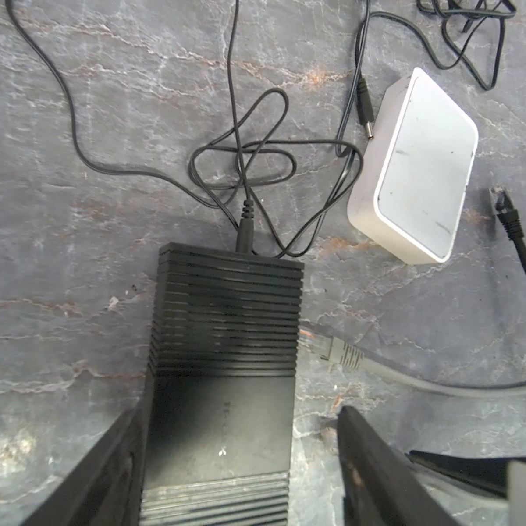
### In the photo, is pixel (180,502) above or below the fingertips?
Pixel (180,502) appears below the fingertips in the photo.

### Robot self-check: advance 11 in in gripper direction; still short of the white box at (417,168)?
no

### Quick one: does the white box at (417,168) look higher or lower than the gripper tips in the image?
In the image, the white box at (417,168) appears higher than the gripper tips.

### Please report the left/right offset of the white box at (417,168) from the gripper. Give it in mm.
Close to 116 mm to the right.

